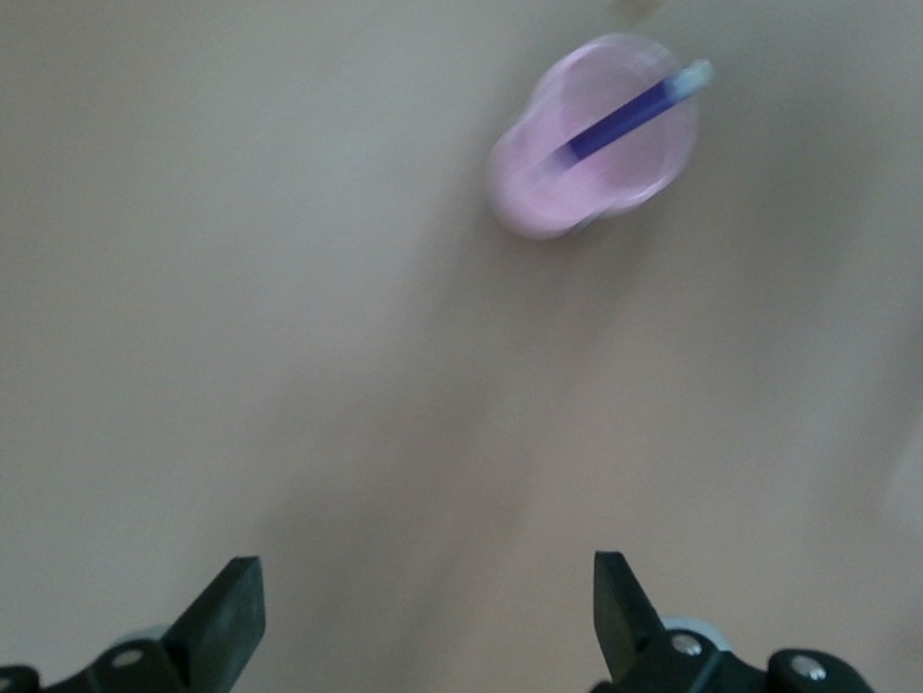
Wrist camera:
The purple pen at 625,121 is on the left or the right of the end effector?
Right.
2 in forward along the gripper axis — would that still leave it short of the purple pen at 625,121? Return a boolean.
True
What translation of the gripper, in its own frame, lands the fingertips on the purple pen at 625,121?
3.5 in to the right / 6.6 in up / 5.1 in forward.
